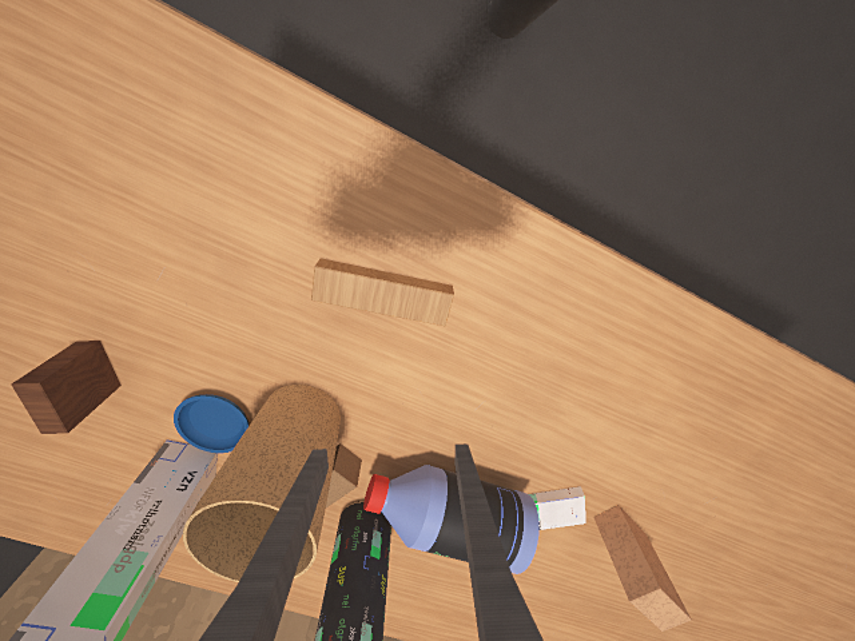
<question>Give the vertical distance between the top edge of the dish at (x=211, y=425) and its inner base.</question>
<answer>About 8mm</answer>
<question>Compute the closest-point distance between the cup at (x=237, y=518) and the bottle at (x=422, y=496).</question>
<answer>About 41mm</answer>
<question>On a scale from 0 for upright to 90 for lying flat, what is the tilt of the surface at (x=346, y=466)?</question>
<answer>About 0°</answer>
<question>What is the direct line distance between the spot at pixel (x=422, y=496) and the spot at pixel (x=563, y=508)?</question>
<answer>About 154mm</answer>
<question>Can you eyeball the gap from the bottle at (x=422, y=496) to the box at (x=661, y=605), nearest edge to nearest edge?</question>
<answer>About 91mm</answer>
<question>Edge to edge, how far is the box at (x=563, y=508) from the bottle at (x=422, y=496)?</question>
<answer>About 7mm</answer>
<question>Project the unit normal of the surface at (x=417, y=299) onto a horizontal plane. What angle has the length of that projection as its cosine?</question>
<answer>About 90°</answer>
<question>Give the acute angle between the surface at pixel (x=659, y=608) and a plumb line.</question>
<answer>About 90°</answer>
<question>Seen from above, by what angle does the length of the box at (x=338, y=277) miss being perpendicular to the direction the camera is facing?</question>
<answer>About 13°</answer>
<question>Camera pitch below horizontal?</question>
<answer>About 63°</answer>
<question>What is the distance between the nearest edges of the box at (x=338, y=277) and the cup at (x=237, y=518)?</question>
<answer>About 87mm</answer>
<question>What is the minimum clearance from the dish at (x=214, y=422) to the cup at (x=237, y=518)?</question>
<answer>About 11mm</answer>
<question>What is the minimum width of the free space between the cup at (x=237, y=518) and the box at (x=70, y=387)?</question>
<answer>About 114mm</answer>
